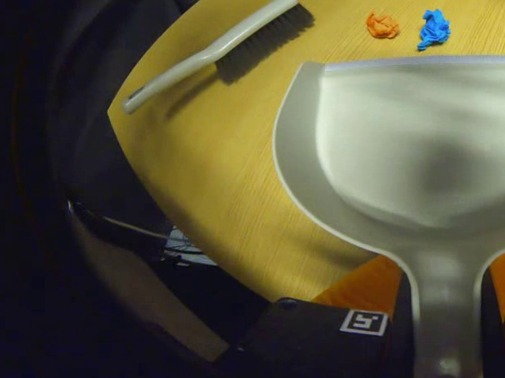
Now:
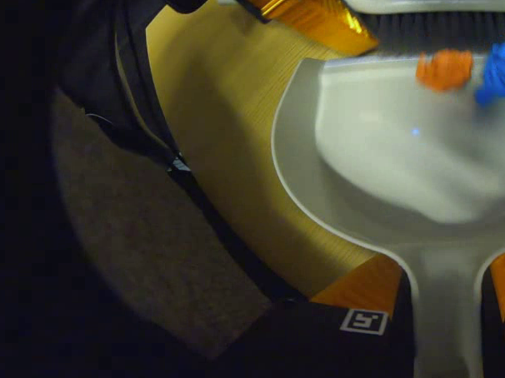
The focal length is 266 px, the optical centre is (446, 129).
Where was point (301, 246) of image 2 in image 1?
hidden
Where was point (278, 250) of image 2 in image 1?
hidden
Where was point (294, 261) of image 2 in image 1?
hidden
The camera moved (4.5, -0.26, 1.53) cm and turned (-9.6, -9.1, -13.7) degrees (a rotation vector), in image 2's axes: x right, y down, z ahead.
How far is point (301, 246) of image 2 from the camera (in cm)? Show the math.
In image 1: hidden, so can't triangulate
Depth ≈ 17.7 cm
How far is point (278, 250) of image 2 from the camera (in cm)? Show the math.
In image 1: hidden, so can't triangulate
Depth ≈ 17.6 cm
